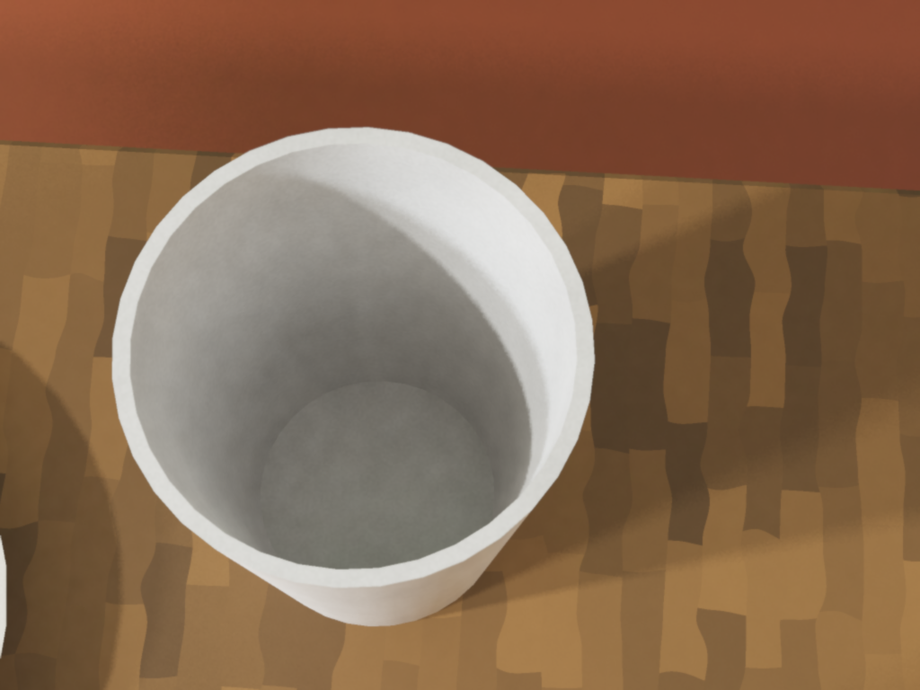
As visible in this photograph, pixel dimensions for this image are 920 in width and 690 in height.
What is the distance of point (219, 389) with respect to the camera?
15.81 inches

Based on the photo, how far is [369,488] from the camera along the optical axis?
444 mm

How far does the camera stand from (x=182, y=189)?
47.0cm

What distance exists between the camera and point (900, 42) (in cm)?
120.5

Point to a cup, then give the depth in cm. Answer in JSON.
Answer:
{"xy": [354, 367], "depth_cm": 44.4}

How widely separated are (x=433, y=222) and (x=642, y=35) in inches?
33.58

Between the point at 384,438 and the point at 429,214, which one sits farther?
the point at 384,438

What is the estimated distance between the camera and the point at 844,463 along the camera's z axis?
1.477ft

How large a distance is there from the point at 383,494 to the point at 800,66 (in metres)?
0.812

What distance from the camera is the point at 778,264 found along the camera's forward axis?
0.465 m

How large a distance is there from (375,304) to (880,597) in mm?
129

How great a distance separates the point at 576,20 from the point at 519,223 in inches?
34.43

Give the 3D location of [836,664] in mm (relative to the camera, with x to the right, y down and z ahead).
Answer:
(82, 69, 437)

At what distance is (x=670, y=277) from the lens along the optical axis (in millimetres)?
464

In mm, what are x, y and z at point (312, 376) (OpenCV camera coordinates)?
(-32, 7, 440)

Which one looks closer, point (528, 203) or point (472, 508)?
point (528, 203)

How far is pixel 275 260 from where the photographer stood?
0.386m

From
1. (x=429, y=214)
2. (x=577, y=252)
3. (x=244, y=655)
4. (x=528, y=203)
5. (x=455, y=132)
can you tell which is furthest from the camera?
(x=455, y=132)
